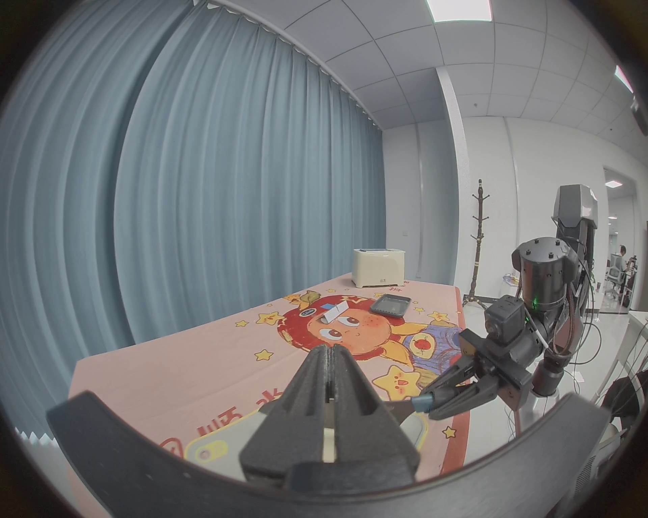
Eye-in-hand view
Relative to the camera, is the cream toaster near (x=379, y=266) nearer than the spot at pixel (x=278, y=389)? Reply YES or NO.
NO
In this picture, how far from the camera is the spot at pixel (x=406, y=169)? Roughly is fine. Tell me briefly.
2.6 meters or so.
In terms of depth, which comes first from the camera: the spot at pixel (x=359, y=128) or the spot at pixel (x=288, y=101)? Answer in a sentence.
The spot at pixel (x=288, y=101) sits closer.
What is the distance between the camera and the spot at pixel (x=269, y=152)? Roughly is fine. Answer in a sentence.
The depth is 1.1 meters.
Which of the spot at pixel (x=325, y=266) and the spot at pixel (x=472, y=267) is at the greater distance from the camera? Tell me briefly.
The spot at pixel (x=472, y=267), by depth.
